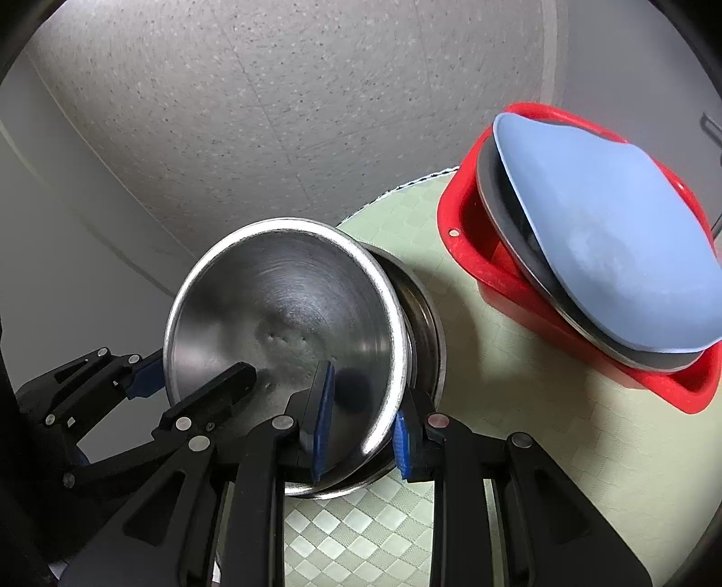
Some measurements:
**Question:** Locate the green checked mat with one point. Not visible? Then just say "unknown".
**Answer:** (x=506, y=407)

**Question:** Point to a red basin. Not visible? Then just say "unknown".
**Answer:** (x=469, y=253)

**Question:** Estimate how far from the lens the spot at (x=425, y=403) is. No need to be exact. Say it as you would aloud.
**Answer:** Ninety-one millimetres

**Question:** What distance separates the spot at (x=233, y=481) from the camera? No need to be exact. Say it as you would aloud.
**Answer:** Sixty-four millimetres

